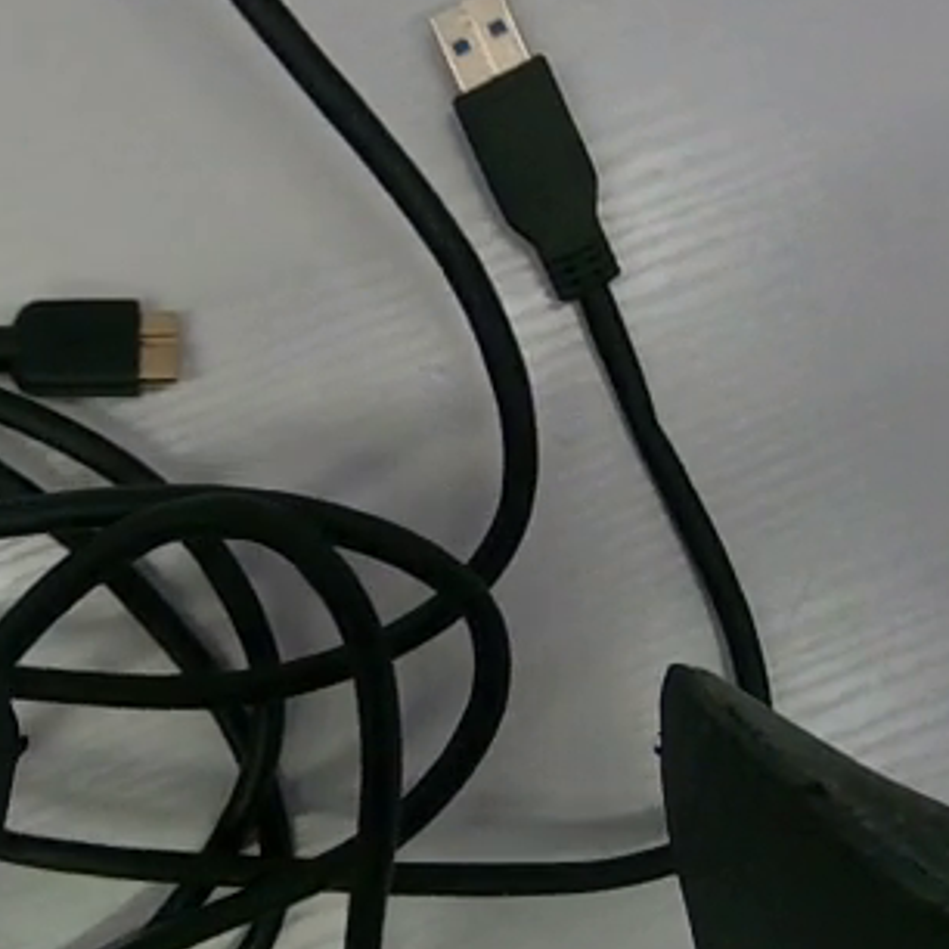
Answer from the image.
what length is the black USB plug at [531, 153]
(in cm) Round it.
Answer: 5 cm
